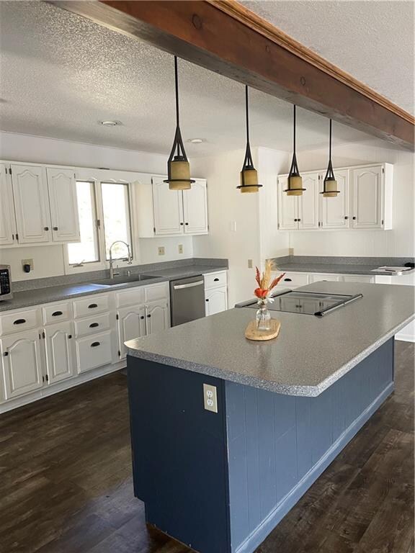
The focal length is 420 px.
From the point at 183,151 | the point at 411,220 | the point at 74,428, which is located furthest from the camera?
the point at 411,220

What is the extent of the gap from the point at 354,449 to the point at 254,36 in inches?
101

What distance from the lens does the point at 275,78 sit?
83.3 inches

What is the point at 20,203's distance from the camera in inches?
147

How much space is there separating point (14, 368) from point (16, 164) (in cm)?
177

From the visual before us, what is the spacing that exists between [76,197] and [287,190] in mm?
2242

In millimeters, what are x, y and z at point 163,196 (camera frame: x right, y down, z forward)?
(-540, -996, 5172)

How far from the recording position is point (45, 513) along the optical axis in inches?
89.7

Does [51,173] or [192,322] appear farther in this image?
[51,173]

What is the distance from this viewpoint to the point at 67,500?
7.82ft

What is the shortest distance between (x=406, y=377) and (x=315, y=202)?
7.88ft

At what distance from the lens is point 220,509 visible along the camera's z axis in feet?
6.03

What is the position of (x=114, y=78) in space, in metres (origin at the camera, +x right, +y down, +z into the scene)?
(-0.58, -1.24, 2.61)

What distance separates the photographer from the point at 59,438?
3074 millimetres

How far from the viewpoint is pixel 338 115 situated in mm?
2836

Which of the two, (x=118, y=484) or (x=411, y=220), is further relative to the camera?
(x=411, y=220)

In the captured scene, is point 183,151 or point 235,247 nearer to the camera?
point 183,151

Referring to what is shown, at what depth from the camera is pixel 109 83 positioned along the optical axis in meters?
2.70

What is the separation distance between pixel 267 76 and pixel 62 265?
311 centimetres

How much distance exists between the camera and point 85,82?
2672 millimetres

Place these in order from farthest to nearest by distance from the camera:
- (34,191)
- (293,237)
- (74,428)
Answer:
(293,237) > (34,191) > (74,428)

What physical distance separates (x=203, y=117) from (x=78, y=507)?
308 cm

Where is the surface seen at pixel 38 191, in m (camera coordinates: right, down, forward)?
(-1.57, -0.79, 3.88)
